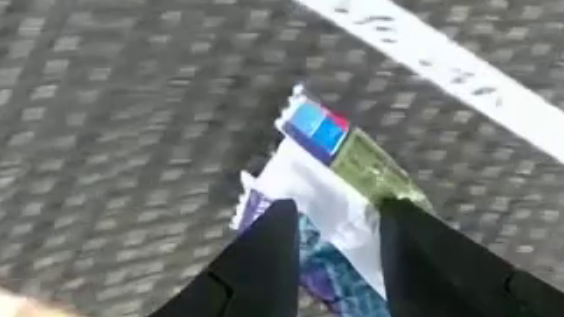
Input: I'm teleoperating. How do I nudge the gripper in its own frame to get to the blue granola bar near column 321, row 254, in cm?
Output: Left by 0.2 cm; down by 1.1 cm; forward by 0.3 cm
